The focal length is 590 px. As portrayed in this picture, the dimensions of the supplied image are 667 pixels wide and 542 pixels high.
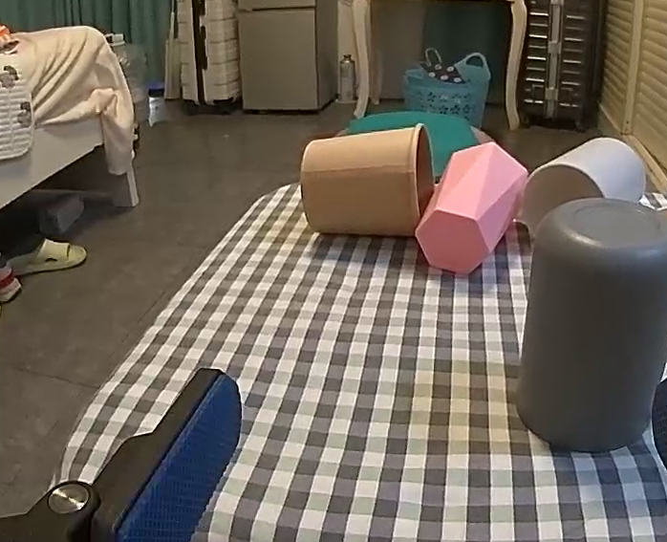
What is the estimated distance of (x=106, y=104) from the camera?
1586 mm

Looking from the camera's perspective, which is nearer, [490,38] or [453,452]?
[453,452]

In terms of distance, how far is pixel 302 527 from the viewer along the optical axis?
223mm

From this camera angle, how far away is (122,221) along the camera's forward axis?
1.779 metres

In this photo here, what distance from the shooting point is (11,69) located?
1243 millimetres

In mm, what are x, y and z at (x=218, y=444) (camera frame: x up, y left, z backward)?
(-33, 23, -108)

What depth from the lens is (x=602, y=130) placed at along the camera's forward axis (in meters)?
2.335

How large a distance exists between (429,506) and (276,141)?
229.4 cm

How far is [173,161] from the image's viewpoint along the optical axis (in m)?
2.283

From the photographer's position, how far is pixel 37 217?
1.700 m

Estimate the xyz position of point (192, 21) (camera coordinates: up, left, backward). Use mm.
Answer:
(1204, 742, -2686)

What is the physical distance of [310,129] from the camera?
255.7cm

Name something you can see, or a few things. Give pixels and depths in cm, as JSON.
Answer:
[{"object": "tan cup", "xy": [365, 182], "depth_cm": 41.0}, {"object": "checked tablecloth", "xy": [371, 425], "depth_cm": 27.6}, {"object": "grey cup", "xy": [601, 323], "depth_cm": 21.4}, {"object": "pink cup", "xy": [472, 209], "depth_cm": 37.5}]

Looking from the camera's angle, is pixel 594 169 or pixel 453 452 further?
pixel 594 169

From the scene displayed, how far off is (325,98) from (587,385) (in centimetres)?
276.6

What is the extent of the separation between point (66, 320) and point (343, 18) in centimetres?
208.2

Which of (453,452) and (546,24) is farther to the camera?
(546,24)

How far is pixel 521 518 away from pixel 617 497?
4.3 centimetres
